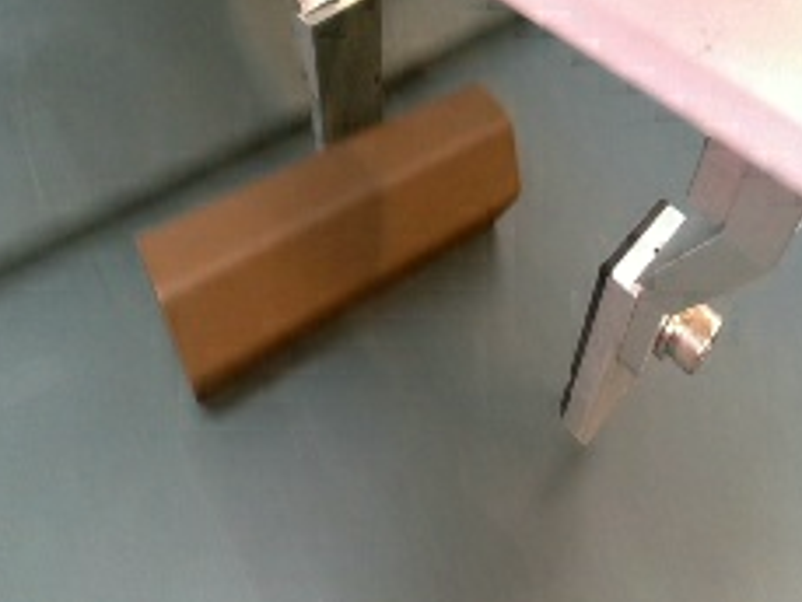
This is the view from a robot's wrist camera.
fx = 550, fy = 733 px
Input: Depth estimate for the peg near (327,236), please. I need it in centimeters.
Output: 13.7
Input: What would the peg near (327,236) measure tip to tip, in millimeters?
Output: 99
